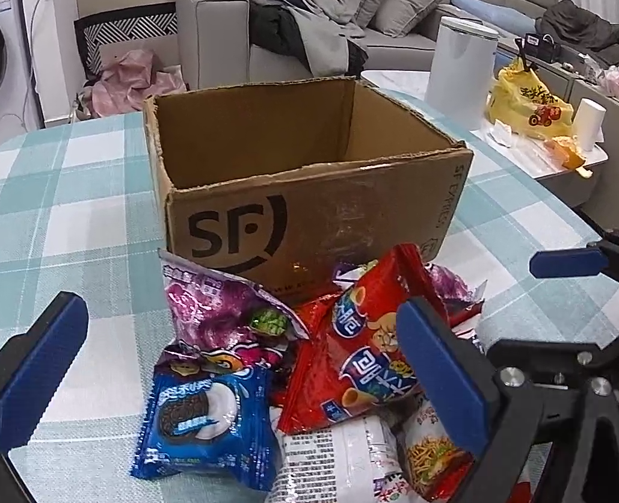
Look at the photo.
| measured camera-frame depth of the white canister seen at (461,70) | 69.5 cm |
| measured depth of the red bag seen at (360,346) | 15.8 cm |
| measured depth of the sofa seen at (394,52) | 140.9 cm |
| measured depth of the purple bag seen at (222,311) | 19.2 cm |
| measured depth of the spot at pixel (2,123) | 105.9 cm |
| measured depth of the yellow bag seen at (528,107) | 77.0 cm |
